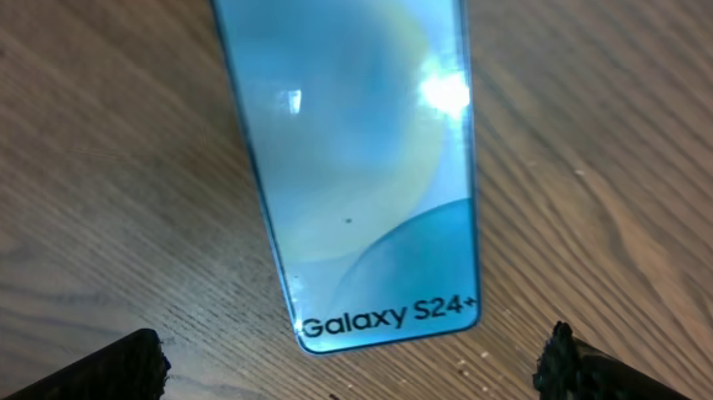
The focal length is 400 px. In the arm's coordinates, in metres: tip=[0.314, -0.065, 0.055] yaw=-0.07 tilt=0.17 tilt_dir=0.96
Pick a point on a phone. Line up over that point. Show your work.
Phone: pixel (349, 69)
Where the gripper would land: (344, 257)
Offset right in the picture ≈ 0.002 m
Offset up in the picture ≈ 0.065 m
Picture right, in the arm's axes = (cos(yaw), sin(yaw)) = (cos(-0.07), sin(-0.07)) = (0.998, -0.070)
Picture up, in the arm's axes = (-sin(yaw), cos(yaw)) = (0.070, 0.998)
Move = offset right × picture right + offset up × picture up = 0.002 × (0.998, -0.070) + 0.065 × (0.070, 0.998) = (0.007, 0.065) m
Target = tip + move = (0.314, -0.065) + (0.007, 0.065) = (0.321, 0.000) m
Distance to move = √(0.007² + 0.065²) = 0.065 m
Lined up already (within 0.02 m)? 0.065 ≥ 0.02, so no
